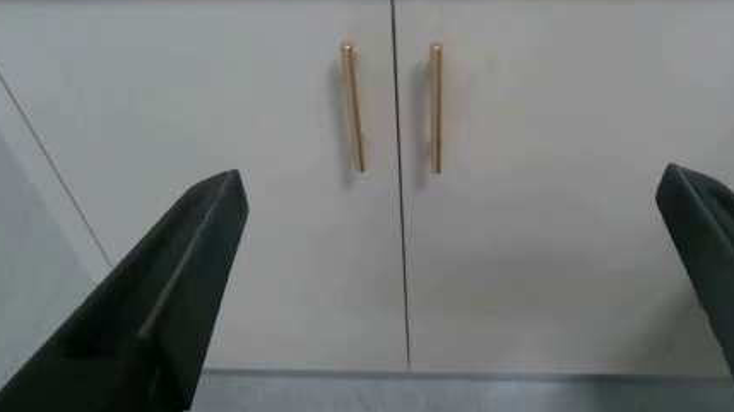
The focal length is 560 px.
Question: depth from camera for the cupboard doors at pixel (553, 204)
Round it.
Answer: 66 centimeters

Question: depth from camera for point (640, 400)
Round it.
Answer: 99 centimeters

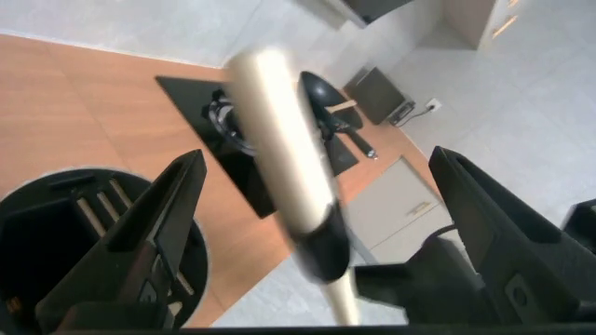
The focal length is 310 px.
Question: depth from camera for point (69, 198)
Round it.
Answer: 21 centimeters

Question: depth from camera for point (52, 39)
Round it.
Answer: 56 centimeters

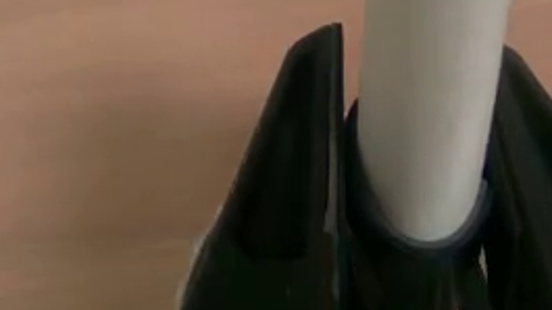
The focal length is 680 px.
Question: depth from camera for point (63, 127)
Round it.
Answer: 47 centimeters

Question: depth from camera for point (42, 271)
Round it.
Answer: 41 centimeters

